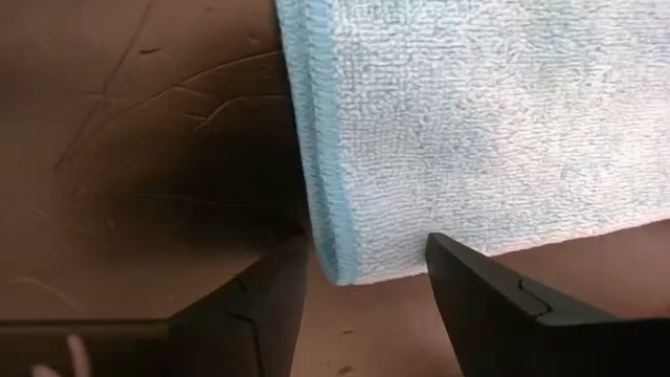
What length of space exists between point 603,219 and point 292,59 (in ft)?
0.40

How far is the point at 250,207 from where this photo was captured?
0.10m

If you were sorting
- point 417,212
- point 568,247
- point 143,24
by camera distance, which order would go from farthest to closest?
point 568,247 → point 417,212 → point 143,24

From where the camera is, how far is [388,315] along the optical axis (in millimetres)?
124

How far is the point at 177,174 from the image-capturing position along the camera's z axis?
9.2 centimetres

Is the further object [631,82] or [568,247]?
[568,247]

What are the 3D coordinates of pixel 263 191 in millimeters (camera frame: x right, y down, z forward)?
(-22, 0, 99)

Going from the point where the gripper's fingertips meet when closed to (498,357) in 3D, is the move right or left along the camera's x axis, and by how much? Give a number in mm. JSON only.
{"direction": "right", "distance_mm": 23}

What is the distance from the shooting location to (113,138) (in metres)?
0.09

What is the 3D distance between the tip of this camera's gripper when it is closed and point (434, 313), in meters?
0.04

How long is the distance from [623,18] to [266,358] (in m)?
0.14

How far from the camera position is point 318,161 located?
0.09 metres

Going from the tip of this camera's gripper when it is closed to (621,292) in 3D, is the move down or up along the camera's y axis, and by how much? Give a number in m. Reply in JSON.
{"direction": "down", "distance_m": 0.027}

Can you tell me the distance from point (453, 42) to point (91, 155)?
0.10 m

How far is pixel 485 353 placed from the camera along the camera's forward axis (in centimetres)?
7.3

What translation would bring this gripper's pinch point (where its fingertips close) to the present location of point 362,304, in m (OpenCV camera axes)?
(-0.001, 0.021, 0.010)

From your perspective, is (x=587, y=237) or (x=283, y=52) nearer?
(x=283, y=52)

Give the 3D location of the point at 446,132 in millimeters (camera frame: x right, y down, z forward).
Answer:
(31, -17, 97)

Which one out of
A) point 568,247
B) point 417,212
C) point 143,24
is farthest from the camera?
point 568,247

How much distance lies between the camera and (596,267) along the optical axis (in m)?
0.14

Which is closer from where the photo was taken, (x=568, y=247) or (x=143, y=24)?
(x=143, y=24)

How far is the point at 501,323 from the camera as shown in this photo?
6.6cm

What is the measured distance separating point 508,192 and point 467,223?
0.055 ft

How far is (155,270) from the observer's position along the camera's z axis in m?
0.10

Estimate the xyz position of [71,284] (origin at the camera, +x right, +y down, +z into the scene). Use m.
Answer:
(-0.075, 0.026, 0.094)

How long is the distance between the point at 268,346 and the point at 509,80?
9.5cm

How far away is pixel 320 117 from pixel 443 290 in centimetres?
5.7
